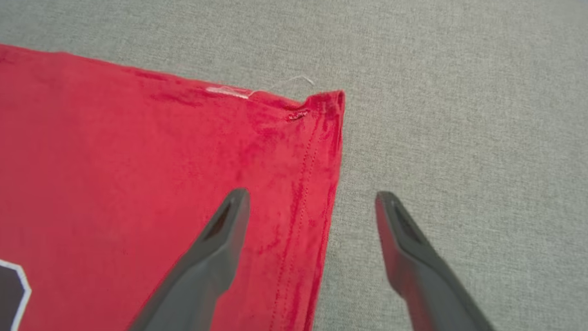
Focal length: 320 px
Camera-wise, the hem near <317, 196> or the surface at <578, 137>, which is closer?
The hem near <317, 196>
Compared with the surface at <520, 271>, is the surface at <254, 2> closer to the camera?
No
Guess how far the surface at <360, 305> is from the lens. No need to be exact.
0.17 m
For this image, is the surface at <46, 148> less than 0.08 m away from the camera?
No
